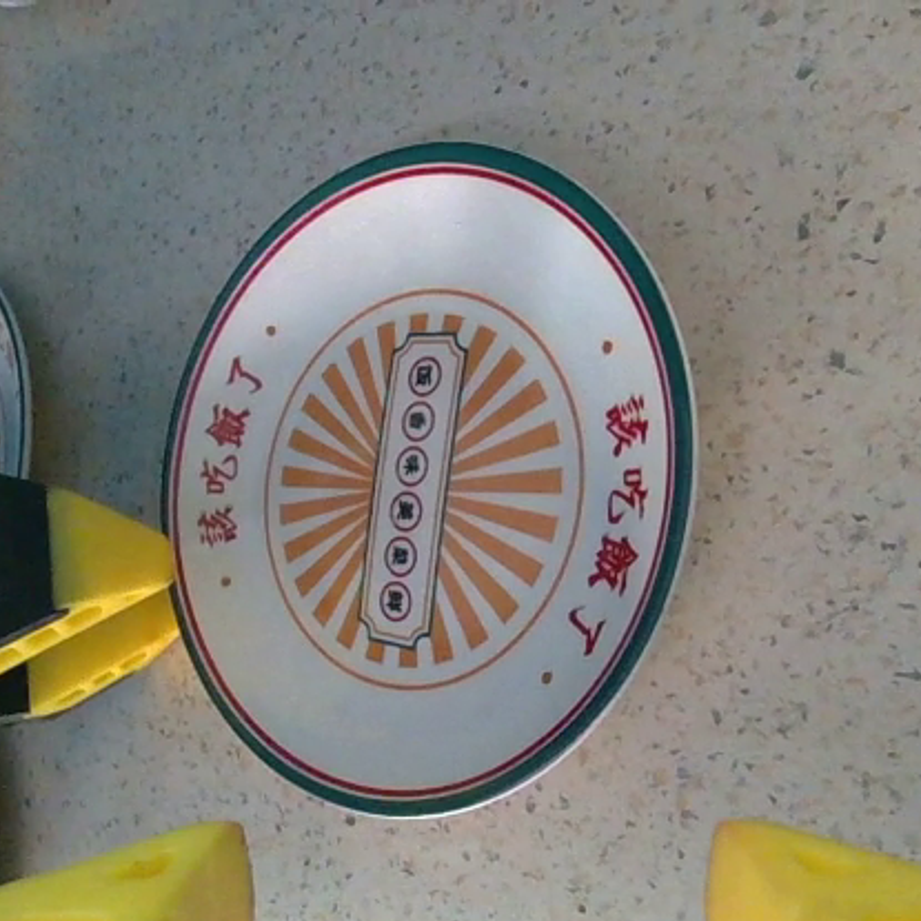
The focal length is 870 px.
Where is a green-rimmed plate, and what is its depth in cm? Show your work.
Pixel: (433, 460)
Edges: (323, 796), (534, 162)
Span in pixels = √((534 − 323)² + (796 − 162)²) = 668 px
Actual span ≈ 17.5 cm
Depth = focal length × actual span / span in pixels = 870 × 17.5 / 668 = 22.8 cm
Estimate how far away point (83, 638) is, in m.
0.29
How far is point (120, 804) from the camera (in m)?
0.32
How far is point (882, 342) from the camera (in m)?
0.18
